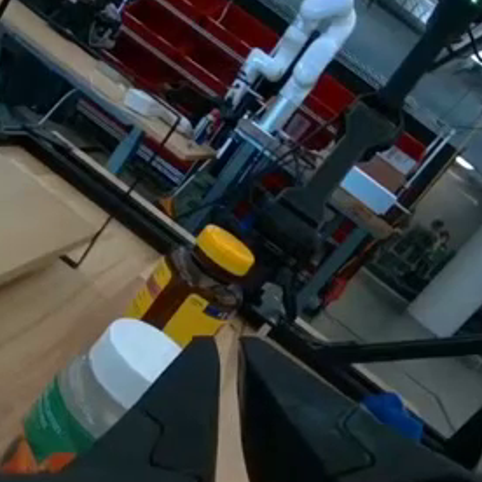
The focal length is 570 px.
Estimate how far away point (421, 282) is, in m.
4.909
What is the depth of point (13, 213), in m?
0.467
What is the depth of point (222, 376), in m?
0.572
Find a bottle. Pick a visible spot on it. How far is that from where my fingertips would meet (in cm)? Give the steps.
Where the fingertips would meet: at (234, 367), depth ≈ 11.0 cm
Bottle: at (187, 299), depth ≈ 42.7 cm
Forward = object depth - fingertip depth = 42.7 - 11.0 = 31.7 cm
Right of the fingertips ≈ -0.6 cm
Down from the fingertips ≈ 0.4 cm
Total distance = √(forward² + right² + down²) = √(31.7² + (-0.6)² + 0.4²) = 31.7 cm
